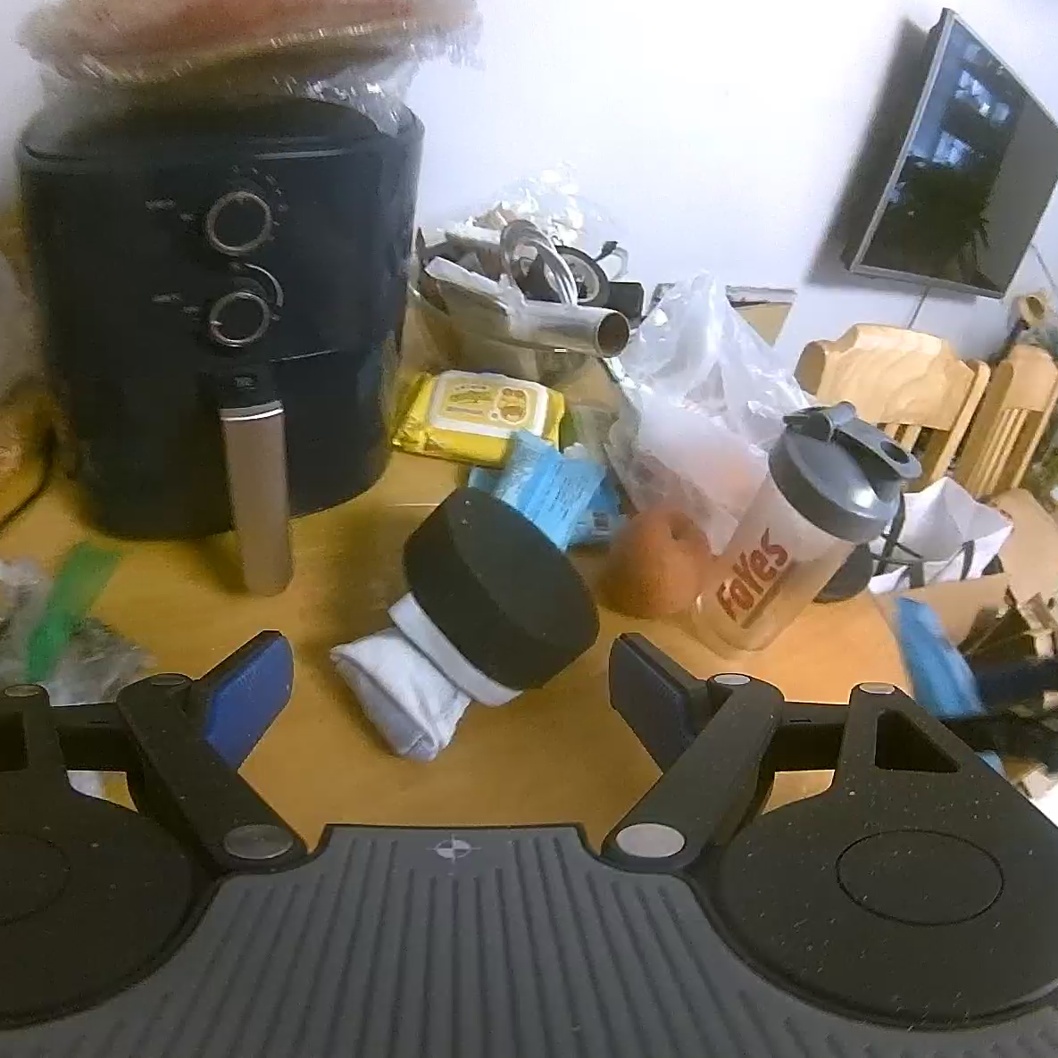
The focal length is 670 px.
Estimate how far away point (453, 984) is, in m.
0.040
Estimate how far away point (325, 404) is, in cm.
40.2
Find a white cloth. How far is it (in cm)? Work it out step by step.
Location: (410, 701)
Endpoints: (351, 643), (449, 741)
Size in pixels = sqrt((449 - 351)**2 + (741 - 643)**2) = 139 px
Real size ~ 7.6 cm
Depth = focal length * real size / size in pixels = 670 * 7.6 / 139 = 36.6 cm
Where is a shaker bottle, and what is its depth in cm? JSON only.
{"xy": [831, 491], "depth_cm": 33.1}
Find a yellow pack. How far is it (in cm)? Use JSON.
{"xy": [459, 415], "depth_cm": 53.4}
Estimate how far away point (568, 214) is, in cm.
63.1
